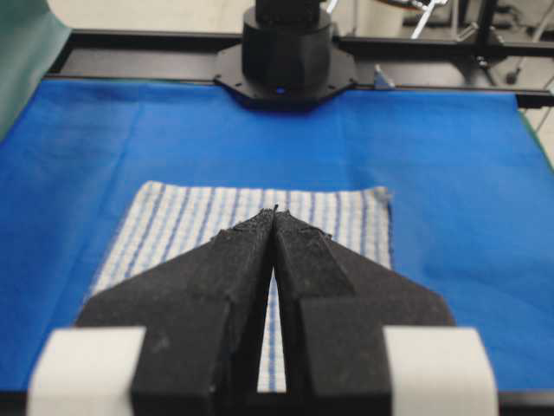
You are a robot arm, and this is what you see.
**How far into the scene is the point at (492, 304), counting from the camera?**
39.5 cm

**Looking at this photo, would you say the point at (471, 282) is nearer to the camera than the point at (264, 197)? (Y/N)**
Y

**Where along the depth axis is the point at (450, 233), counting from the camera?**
44.8 cm

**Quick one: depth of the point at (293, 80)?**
58.3 cm

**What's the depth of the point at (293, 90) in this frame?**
58.7 cm

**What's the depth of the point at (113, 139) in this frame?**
54.3 cm

